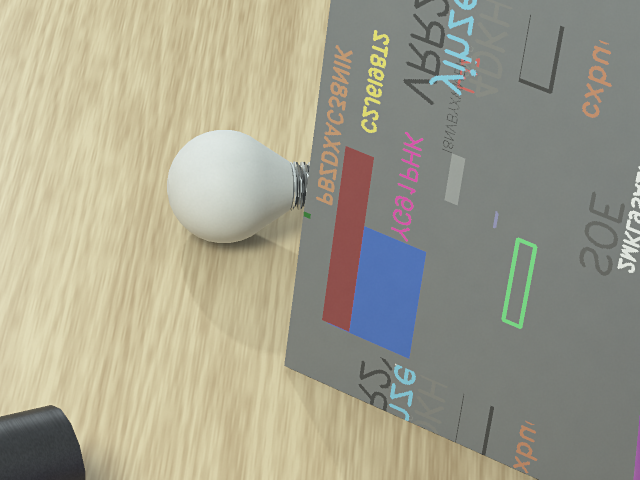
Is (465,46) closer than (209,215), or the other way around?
(465,46)

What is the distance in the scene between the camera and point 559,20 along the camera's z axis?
600 millimetres

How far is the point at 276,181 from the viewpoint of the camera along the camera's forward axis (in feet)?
2.38

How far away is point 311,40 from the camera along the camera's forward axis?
83.8 centimetres

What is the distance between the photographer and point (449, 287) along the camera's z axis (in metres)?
0.65

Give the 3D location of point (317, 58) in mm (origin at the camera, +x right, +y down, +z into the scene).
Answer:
(-1, -57, 829)

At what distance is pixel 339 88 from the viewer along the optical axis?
64.1cm

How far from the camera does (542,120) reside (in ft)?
2.02

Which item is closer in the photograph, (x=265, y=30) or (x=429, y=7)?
(x=429, y=7)

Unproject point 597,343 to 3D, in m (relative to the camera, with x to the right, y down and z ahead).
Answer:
(0.067, 0.025, 0.635)

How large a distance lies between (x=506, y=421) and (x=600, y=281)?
0.175 ft

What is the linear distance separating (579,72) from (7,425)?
15.7 cm

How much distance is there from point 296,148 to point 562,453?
0.17m

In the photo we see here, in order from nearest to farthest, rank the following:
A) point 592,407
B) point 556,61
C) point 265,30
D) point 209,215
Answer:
point 556,61 → point 592,407 → point 209,215 → point 265,30

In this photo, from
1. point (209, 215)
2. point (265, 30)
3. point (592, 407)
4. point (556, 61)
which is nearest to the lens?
point (556, 61)

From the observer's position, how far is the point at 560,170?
0.62 m

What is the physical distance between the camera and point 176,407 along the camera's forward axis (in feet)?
2.21

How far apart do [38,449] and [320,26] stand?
0.27 m

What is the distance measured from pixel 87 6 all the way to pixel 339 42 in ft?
0.73

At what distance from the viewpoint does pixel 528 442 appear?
66.0 cm

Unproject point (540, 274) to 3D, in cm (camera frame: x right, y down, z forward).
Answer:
(5.3, 0.8, 63.5)

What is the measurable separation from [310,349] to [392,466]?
41 millimetres

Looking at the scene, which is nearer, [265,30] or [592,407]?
[592,407]
